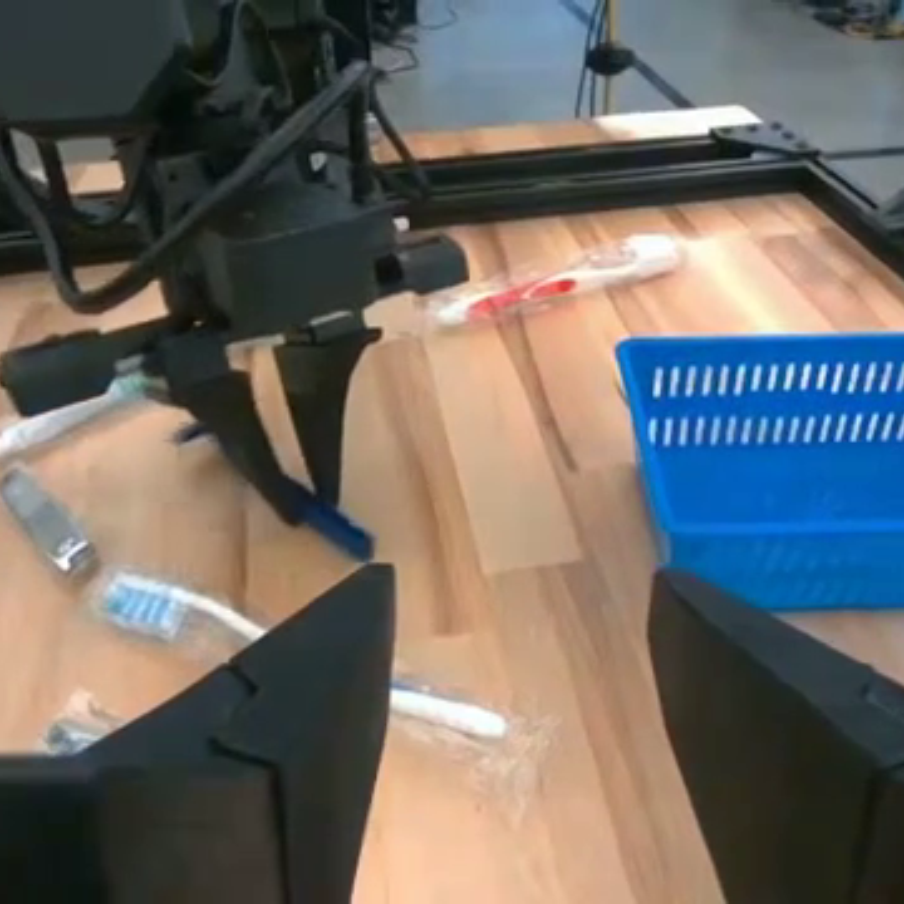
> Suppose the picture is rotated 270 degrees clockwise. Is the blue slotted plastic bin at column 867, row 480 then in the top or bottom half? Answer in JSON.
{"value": "top"}
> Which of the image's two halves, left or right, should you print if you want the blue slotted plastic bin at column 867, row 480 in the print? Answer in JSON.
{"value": "right"}
